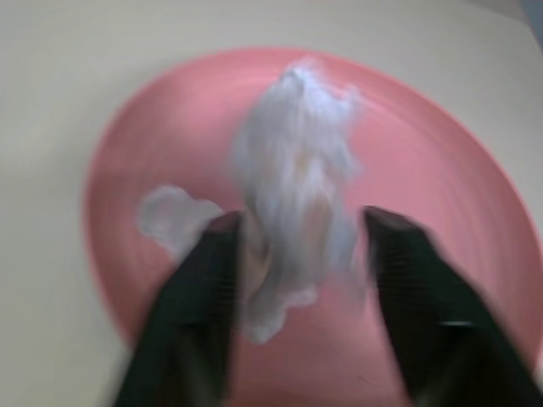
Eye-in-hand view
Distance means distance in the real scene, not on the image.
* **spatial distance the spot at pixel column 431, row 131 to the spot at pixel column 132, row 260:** 19 centimetres
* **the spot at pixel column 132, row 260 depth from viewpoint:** 13 centimetres
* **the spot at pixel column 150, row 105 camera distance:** 16 centimetres
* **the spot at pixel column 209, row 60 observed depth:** 19 centimetres
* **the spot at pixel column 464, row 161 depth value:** 20 centimetres
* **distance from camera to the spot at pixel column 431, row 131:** 21 centimetres
